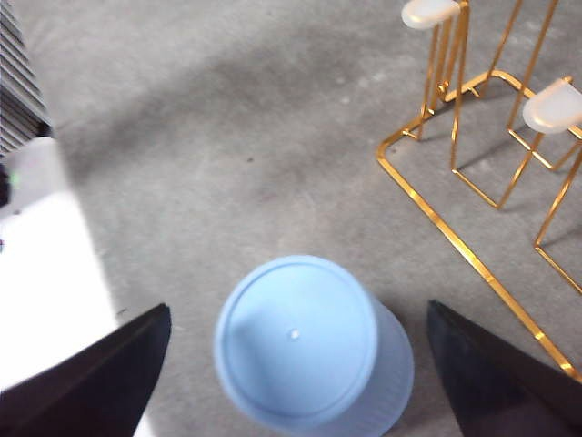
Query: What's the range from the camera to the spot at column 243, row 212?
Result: 33.6 cm.
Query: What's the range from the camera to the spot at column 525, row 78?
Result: 32.0 cm.
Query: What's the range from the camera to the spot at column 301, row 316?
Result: 14.5 cm.
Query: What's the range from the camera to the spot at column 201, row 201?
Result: 34.9 cm.
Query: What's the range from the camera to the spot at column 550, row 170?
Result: 29.9 cm.
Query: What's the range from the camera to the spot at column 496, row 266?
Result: 27.9 cm.
